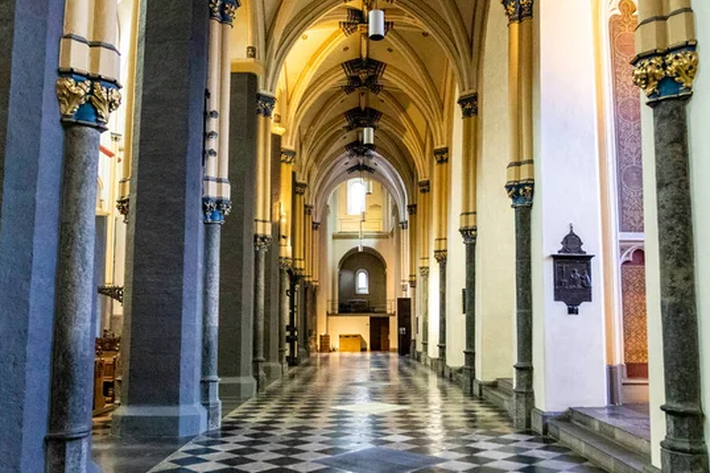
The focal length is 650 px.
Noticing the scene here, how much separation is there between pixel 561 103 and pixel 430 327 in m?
13.1

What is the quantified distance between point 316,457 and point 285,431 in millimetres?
1772

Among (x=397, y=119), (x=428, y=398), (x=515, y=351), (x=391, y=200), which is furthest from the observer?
(x=391, y=200)

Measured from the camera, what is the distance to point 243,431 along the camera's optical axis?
330 inches

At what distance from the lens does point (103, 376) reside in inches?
405

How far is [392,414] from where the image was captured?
10.1 meters

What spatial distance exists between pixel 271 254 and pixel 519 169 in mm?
8642

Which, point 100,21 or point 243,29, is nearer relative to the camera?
point 100,21

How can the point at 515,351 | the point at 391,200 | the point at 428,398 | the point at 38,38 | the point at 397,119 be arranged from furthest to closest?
1. the point at 391,200
2. the point at 397,119
3. the point at 428,398
4. the point at 515,351
5. the point at 38,38

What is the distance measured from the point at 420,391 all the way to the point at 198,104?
7.92m

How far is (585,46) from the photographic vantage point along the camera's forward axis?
351 inches

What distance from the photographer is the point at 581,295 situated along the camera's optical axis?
835 centimetres

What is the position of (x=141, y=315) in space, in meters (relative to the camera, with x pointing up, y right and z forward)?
(-0.93, -2.51, 7.61)

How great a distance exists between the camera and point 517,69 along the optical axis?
9.29 metres

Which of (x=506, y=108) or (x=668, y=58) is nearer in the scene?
(x=668, y=58)

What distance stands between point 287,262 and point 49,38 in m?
15.9

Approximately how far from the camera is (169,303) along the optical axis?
7633mm

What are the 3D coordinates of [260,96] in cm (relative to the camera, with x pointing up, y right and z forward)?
(293, -198, 1362)

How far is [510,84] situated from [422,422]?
5047 mm

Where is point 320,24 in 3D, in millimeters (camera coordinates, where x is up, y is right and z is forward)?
(5811, -956, 17795)

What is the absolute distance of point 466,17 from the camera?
14577 mm

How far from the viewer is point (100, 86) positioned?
478 cm
